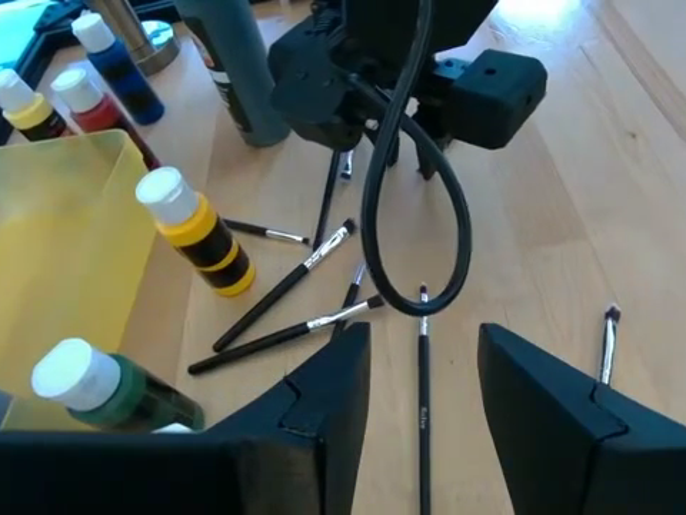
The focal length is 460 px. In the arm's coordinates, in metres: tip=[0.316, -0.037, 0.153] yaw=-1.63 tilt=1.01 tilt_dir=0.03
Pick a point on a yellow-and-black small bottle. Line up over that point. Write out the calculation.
Yellow-and-black small bottle: at (193, 229)
Where the gripper would land: (448, 489)
Gap right in the image ≈ -0.135 m
Gap up in the image ≈ 0.129 m
Image right, in the arm's axes = (cos(yaw), sin(yaw)) = (cos(-1.63), sin(-1.63)) = (-0.059, -0.998)
Image up, in the arm's axes = (-sin(yaw), cos(yaw)) = (0.998, -0.059)
Move = gap right × image right + gap up × image up = -0.135 × (-0.059, -0.998) + 0.129 × (0.998, -0.059) = (0.137, 0.127) m
New position = tip + move = (0.316, -0.037) + (0.137, 0.127) = (0.453, 0.090) m
Distance to move = √(0.137² + 0.127²) = 0.187 m
Already lined up (within 0.02 m)? 0.187 ≥ 0.02, so no
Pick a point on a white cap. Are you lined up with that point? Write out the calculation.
White cap: at (76, 379)
Where the gripper would land: (448, 489)
Gap right in the image ≈ -0.151 m
Gap up in the image ≈ 0.028 m
Image right, in the arm's axes = (cos(yaw), sin(yaw)) = (cos(-1.63), sin(-1.63)) = (-0.059, -0.998)
Image up, in the arm's axes = (-sin(yaw), cos(yaw)) = (0.998, -0.059)
Move = gap right × image right + gap up × image up = -0.151 × (-0.059, -0.998) + 0.028 × (0.998, -0.059) = (0.037, 0.149) m
New position = tip + move = (0.316, -0.037) + (0.037, 0.149) = (0.353, 0.112) m
Distance to move = √(0.037² + 0.149²) = 0.154 m
Lined up (within 0.02 m)? 0.154 ≥ 0.02, so no
